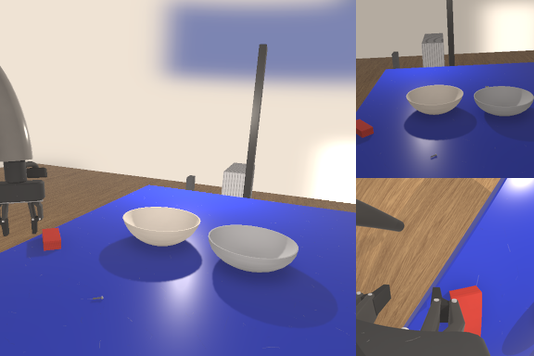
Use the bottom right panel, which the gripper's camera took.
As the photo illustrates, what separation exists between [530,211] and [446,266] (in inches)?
6.21

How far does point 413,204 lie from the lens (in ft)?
2.587

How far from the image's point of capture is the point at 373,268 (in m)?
0.876

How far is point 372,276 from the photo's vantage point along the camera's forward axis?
894 millimetres

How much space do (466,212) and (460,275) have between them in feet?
2.814

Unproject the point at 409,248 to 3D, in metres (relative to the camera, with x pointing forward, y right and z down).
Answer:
(0.875, -0.283, -0.147)

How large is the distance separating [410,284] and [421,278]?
0.119 m

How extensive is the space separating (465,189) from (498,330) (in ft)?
3.258

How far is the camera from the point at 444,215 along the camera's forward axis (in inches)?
33.07

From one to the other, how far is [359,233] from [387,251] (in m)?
0.337

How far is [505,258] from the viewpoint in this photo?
142mm

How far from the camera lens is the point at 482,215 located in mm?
126

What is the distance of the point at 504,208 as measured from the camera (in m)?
0.125

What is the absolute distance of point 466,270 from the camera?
0.457ft

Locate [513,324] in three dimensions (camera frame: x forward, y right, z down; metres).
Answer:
(0.180, 0.139, 0.114)

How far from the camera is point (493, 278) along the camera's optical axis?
5.78 inches

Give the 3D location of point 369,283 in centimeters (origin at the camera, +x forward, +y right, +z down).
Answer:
(90.6, -70.9, 16.1)
